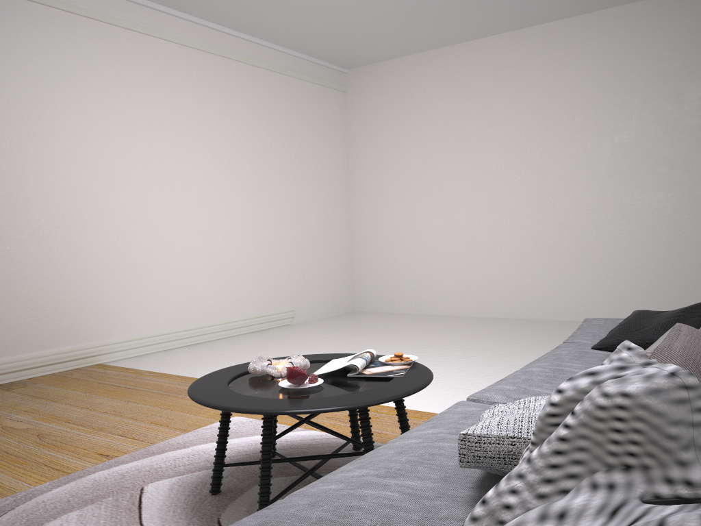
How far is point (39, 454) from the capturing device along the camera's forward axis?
2914 millimetres

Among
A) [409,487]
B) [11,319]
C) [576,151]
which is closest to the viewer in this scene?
[409,487]

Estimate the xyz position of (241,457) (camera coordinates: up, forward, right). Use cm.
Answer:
(-87, 274, -60)

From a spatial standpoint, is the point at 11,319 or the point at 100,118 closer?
the point at 11,319

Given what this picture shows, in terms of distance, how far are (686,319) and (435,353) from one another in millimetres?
2796

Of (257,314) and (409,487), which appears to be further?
(257,314)

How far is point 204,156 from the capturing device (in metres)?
6.09

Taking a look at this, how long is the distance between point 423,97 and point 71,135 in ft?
13.3

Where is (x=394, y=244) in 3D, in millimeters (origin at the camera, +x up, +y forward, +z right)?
(241, 7773, 255)

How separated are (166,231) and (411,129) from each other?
332 centimetres

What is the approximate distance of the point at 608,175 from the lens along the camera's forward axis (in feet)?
20.5

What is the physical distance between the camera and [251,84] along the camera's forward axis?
6634 millimetres

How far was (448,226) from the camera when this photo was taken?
24.1ft

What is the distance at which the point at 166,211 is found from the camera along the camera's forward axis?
18.7ft

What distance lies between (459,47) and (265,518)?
6.77 meters

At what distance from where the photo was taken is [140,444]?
2.99 m

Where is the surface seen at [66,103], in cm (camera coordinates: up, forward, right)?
(130, 493, -250)

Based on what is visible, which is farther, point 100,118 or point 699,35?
point 699,35

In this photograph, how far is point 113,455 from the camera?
2863 millimetres

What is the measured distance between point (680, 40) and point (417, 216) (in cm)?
335

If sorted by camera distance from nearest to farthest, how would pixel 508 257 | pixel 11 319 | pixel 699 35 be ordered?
pixel 11 319
pixel 699 35
pixel 508 257

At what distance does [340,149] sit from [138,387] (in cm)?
458

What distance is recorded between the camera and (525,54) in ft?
21.9
